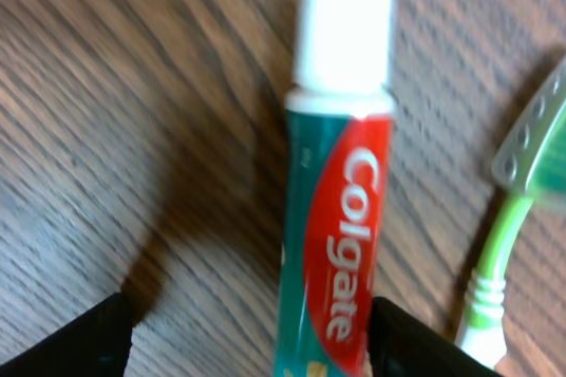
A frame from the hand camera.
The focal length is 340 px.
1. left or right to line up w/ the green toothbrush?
right
